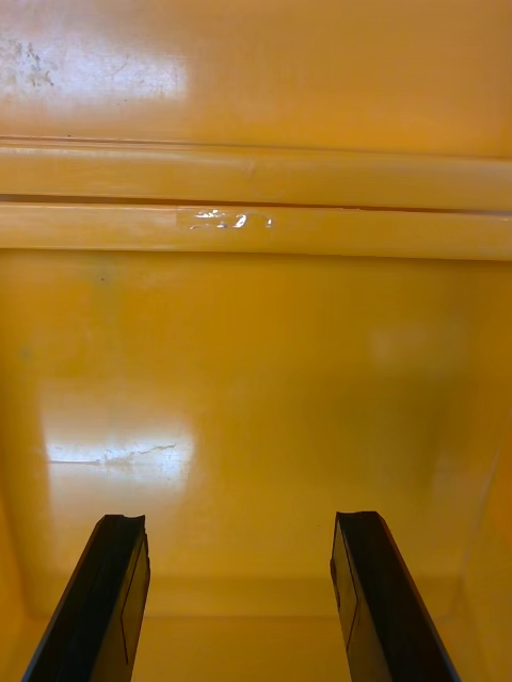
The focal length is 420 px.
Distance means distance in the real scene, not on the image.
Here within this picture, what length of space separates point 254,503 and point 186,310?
13.0 cm

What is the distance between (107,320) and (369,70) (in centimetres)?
16.8

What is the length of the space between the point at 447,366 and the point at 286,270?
0.339 ft

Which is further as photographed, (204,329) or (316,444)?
(316,444)

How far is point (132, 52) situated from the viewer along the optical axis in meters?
0.17

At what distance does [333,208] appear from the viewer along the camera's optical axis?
0.444ft

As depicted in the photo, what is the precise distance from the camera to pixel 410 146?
188mm

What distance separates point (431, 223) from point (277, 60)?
0.329 feet

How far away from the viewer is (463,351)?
0.22 m

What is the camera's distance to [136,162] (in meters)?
0.13

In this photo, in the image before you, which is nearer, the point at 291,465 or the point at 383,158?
the point at 383,158

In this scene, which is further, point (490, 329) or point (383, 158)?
point (490, 329)

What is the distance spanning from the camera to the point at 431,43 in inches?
6.83

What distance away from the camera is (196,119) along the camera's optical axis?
0.603 feet

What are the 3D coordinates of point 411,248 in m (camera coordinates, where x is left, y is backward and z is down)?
(-0.055, -0.139, -0.027)

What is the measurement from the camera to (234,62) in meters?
0.18

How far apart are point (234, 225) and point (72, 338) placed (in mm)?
128

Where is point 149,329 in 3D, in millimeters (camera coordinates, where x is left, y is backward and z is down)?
(50, -219, 0)

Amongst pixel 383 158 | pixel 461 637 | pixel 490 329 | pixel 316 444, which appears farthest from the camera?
pixel 461 637

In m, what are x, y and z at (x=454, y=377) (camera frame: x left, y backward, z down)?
(-0.115, -0.229, 0.026)

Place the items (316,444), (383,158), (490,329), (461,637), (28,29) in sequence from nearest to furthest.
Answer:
(383,158) < (28,29) < (490,329) < (316,444) < (461,637)

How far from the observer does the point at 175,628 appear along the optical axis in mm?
290

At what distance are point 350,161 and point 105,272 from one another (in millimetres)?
131
